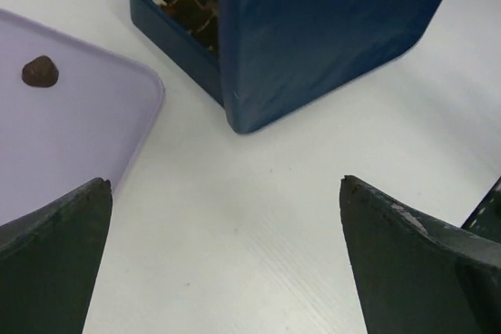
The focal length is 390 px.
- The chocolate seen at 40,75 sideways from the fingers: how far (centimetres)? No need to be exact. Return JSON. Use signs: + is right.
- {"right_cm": -18}
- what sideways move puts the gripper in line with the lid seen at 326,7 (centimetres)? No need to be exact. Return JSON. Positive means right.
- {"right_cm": 6}
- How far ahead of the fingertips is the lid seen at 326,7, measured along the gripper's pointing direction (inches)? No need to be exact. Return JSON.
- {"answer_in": 5}
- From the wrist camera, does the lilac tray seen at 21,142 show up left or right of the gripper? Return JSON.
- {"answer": "left"}
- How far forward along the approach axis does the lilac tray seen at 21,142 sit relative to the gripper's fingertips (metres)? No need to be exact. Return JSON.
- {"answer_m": 0.14}
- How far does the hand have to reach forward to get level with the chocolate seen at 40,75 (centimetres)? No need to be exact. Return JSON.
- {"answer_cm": 20}
